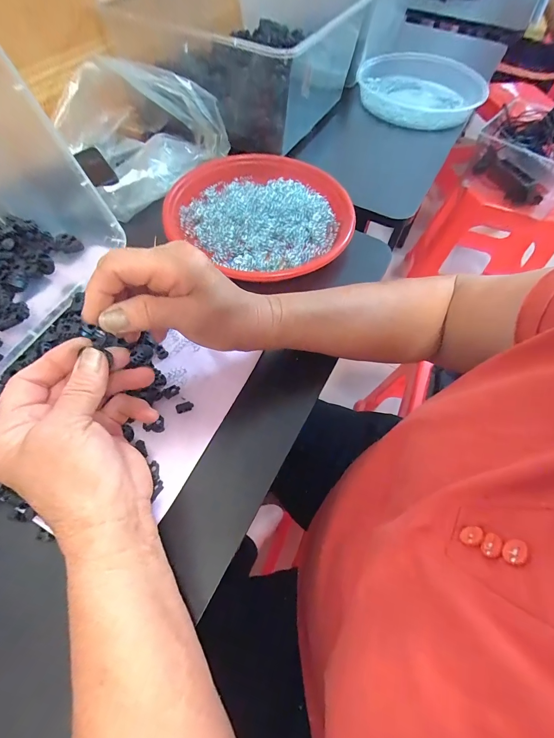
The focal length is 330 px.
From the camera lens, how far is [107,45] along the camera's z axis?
1.512 feet

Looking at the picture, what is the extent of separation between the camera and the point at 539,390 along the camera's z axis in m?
0.20

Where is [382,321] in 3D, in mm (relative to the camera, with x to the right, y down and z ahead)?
(98, -44, 301)

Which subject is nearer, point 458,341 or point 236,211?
point 458,341

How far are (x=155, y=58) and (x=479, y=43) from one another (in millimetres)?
913

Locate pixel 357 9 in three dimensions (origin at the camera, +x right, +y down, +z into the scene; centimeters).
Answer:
(13.2, -58.7, 53.0)

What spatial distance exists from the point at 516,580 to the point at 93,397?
0.25 m

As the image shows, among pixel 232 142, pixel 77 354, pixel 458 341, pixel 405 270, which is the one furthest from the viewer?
pixel 405 270

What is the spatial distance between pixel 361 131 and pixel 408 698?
0.77 metres

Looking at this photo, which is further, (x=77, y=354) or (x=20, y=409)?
(x=77, y=354)

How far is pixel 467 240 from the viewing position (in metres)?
1.28

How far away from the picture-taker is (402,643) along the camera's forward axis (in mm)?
173

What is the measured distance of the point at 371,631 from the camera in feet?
0.64

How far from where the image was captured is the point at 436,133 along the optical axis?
0.60 m

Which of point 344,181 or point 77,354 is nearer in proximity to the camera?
point 77,354

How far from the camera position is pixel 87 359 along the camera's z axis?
0.703 ft

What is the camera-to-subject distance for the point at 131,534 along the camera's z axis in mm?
189

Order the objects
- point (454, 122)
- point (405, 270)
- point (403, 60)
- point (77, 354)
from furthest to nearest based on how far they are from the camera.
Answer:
point (405, 270) > point (403, 60) > point (454, 122) > point (77, 354)

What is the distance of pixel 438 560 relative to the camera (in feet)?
0.60

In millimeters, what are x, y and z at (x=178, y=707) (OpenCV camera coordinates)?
(-51, 177, 170)

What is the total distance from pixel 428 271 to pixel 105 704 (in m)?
1.71

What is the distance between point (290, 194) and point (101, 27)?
344mm

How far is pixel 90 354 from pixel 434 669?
25.8 cm
